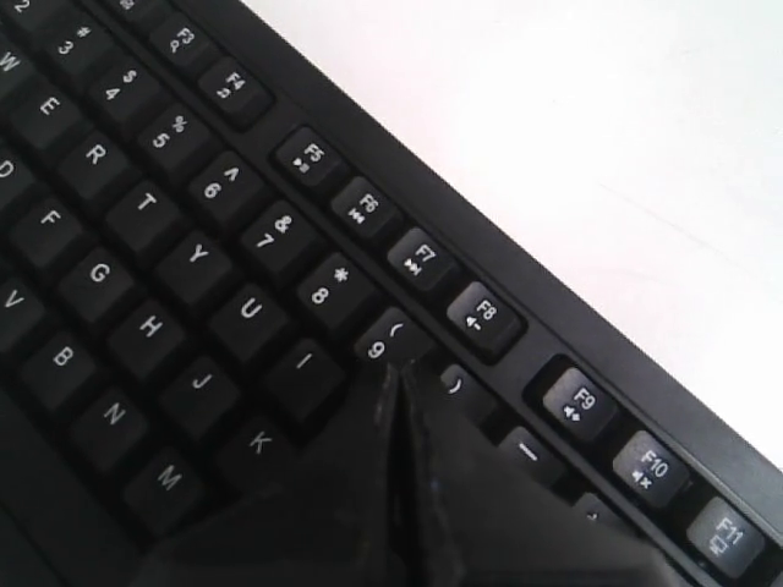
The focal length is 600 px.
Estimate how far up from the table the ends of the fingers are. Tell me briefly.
The drop is 33 mm.
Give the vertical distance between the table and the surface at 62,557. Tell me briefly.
Its height is 16 mm.
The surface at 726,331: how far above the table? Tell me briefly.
It's 0 mm up.
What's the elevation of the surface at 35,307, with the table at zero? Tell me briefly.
Its height is 18 mm.
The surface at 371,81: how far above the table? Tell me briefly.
It's 0 mm up.
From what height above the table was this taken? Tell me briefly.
It's 158 mm up.
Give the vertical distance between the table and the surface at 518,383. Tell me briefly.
It's 20 mm up.
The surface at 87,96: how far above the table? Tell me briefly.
It's 19 mm up.
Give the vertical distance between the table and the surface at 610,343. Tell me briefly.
It's 20 mm up.
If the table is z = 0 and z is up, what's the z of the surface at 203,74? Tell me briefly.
Its height is 20 mm.
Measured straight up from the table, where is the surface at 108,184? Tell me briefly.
It's 19 mm up.
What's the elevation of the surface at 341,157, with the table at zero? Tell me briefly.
Its height is 21 mm.
